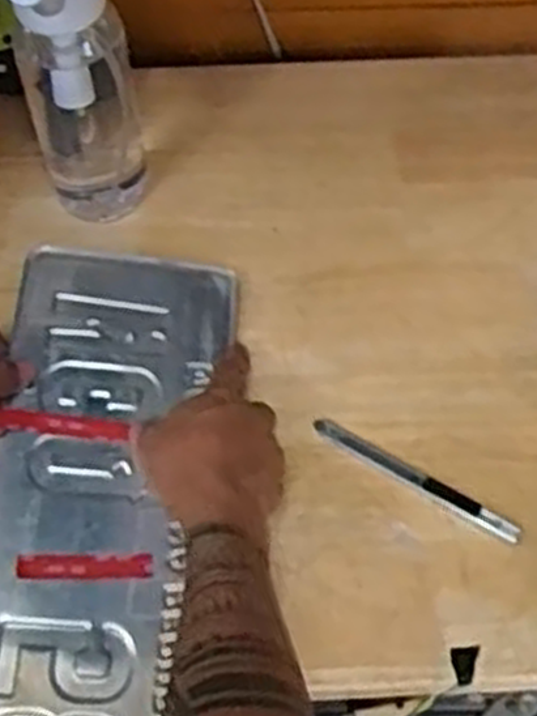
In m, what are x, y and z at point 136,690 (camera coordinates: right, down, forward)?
(-0.069, 0.172, 0.580)

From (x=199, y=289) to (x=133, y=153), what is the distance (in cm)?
11.4

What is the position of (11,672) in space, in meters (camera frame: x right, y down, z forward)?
(-0.136, 0.163, 0.582)

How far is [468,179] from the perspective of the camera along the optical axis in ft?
2.434

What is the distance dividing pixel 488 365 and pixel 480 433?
0.049 metres

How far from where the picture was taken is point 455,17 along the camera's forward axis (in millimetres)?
817

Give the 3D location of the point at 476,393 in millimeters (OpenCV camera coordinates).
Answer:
(131, 21, 668)

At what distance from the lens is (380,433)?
655 millimetres

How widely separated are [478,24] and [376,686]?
1.686ft

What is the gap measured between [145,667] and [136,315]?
0.206 meters

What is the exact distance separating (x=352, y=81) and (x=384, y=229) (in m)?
0.141

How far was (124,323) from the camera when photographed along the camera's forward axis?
0.659 meters

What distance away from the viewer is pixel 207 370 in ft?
2.149

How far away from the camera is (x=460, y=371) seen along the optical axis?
67.4cm

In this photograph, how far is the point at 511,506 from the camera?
2.074ft

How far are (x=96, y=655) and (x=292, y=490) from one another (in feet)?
0.465

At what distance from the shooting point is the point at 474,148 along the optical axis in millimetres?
754

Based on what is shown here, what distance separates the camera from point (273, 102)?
776 mm
